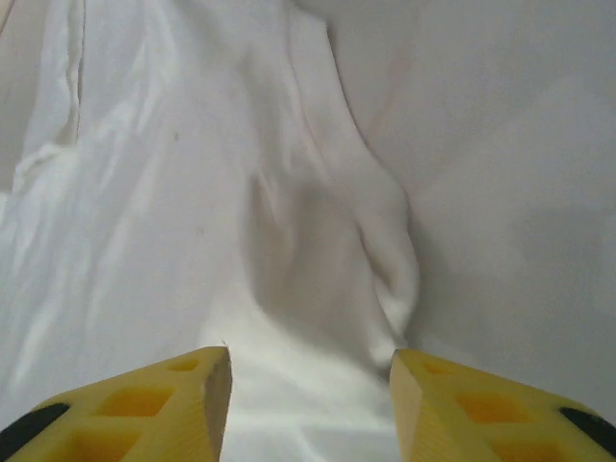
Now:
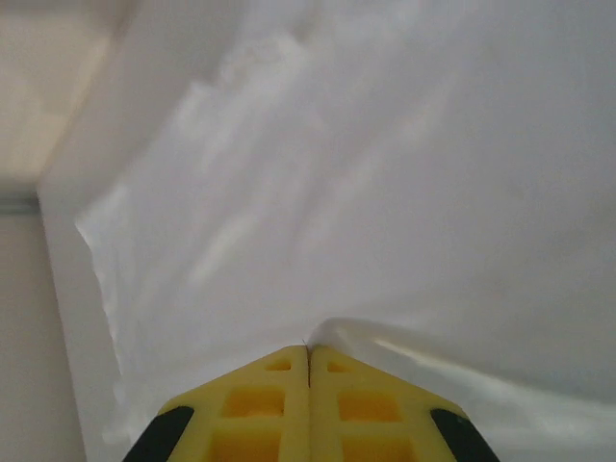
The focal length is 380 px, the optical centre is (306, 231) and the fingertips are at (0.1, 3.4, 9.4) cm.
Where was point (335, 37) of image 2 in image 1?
[90, 136]
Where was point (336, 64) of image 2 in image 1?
[93, 157]
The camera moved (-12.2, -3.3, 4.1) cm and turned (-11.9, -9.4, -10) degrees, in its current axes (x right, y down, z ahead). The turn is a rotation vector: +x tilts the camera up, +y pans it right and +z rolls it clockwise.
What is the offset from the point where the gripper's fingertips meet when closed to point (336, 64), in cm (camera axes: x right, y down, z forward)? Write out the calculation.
Same point in image 1: (93, 157)
Lens distortion: small
With the camera's turn undone = (93, 157) rotated by (11.9, 9.4, 10) degrees = (179, 48)
Shift in x = 179 - 336 = -157 px
Pixels from centre = 179 - 306 = -127 px
Depth = (focal length * move right - pixels from centre * move ahead) / shift = (380 * (-12.2) - (-127) * 4.1) / (-157) = (-4636 - (-520.7)) / (-157) = -4115.3 / (-157) = 26.2 cm
Right of the camera = (x - centre x) * depth / focal length = (336 - 306) * 26.2 / 380 = 2.1 cm
Down from the camera = (y - centre y) * depth / focal length = (64 - 231) * 26.2 / 380 = -11.5 cm
Offset = (right, down, depth) - fingertips = (2.1, -11.5, 26.2) - (0.1, 3.4, 9.4) = (2.0, -14.9, 16.8) cm
Between the fingers? no
